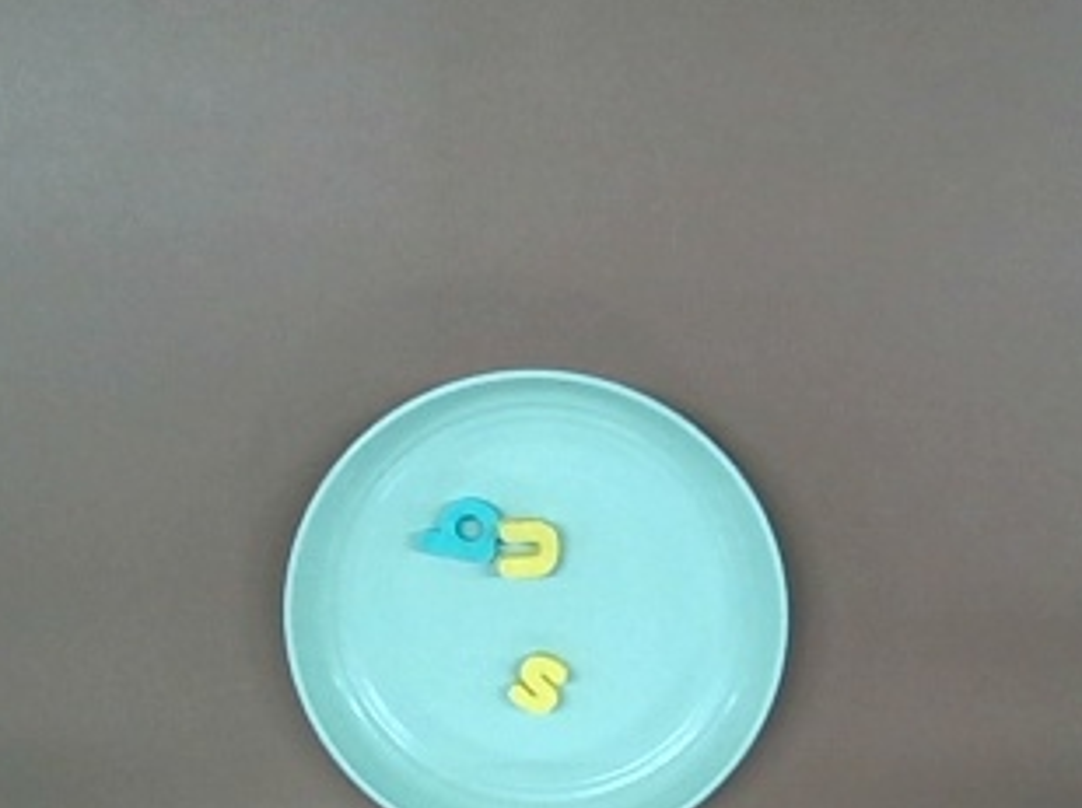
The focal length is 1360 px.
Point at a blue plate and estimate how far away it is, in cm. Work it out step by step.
Position in the image: (663, 620)
Edges: (285, 615), (786, 615)
Span in pixels = 786 - 285 = 501 px
Actual span ≈ 19.8 cm
Distance = focal length · actual span / span in pixels = 1360 · 19.8 / 501 = 53.7 cm
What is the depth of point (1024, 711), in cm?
57.2
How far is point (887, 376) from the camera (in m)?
0.546
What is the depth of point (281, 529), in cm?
55.4
